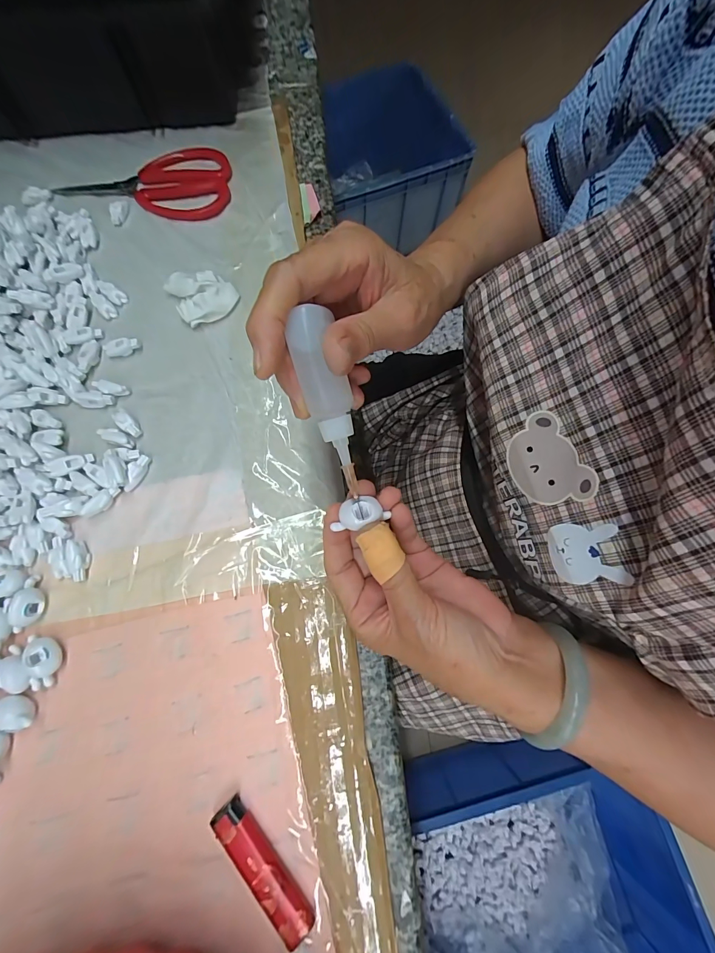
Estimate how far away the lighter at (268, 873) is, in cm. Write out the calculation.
Edge pixels: (222, 806), (306, 937)
Physical size ≈ 8.9 cm
Apparent size = √((306 - 222)² + (937 - 806)²) = 156 px
Focal length ≈ 360 px
Depth = focal length · physical size / apparent size = 360 · 8.9 / 156 = 20.5 cm
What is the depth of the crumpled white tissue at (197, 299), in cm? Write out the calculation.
Edge pixels: (179, 272), (210, 324)
Physical size ≈ 5.1 cm
Apparent size = √((210 - 179)² + (324 - 272)²) = 61 px
Depth = focal length · physical size / apparent size = 360 · 5.1 / 61 = 30.1 cm
